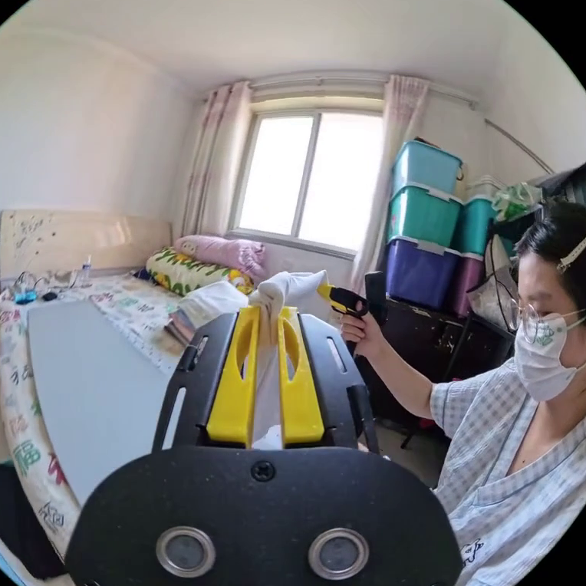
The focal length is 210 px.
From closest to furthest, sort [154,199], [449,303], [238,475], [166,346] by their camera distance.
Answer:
1. [238,475]
2. [166,346]
3. [449,303]
4. [154,199]

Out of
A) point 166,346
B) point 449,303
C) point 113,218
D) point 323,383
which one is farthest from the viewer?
point 113,218

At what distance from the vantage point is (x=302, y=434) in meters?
0.059

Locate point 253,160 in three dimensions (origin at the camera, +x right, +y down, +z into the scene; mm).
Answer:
(-426, -1550, 2215)

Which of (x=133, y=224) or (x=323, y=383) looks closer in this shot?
(x=323, y=383)

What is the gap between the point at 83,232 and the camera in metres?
1.350

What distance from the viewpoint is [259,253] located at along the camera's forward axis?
1.873m

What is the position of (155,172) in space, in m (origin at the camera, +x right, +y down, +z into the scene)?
(-1.566, -1.436, 1.956)

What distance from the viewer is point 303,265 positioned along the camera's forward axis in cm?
195.5

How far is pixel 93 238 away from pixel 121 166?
812 mm

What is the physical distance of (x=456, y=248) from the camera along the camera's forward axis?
1.035 m

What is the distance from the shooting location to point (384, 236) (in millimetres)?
1491

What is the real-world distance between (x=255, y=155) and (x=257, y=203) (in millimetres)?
617

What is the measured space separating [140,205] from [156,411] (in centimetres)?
239.7

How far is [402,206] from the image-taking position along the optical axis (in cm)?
117.0

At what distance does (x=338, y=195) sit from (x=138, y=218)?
215.3 centimetres

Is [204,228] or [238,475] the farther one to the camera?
[204,228]

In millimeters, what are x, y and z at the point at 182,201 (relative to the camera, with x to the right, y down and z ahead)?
(-1259, -1090, 2171)

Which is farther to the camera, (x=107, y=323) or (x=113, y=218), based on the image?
(x=113, y=218)

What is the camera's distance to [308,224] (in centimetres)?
206.6

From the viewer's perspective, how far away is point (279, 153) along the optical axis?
6.874ft

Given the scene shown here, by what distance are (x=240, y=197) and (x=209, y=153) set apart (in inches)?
24.11

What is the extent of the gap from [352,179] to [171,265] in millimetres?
1805
